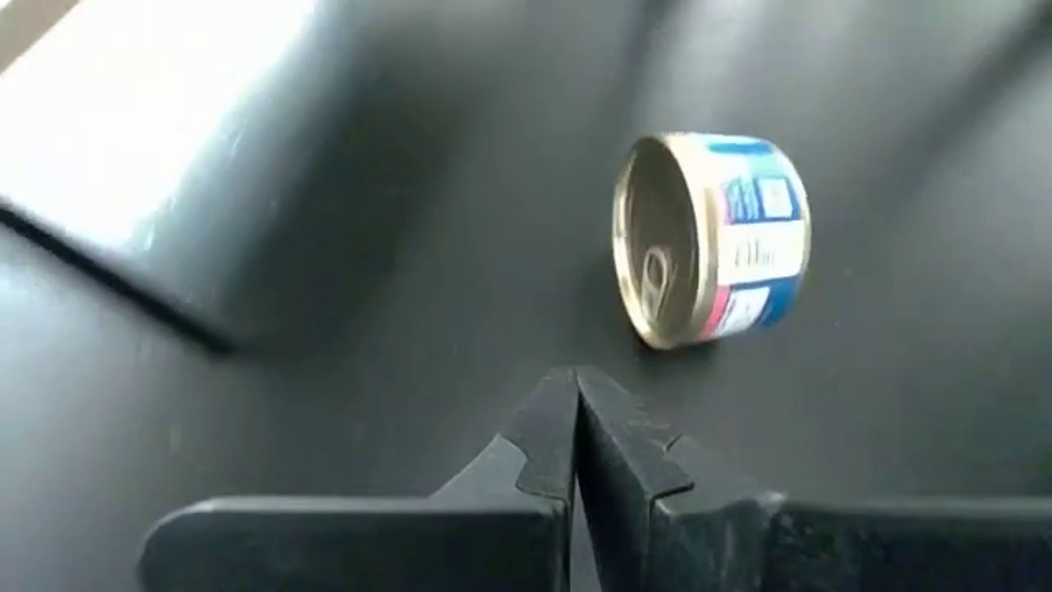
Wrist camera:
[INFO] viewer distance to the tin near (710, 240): 18 cm
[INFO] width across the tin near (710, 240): 8 cm
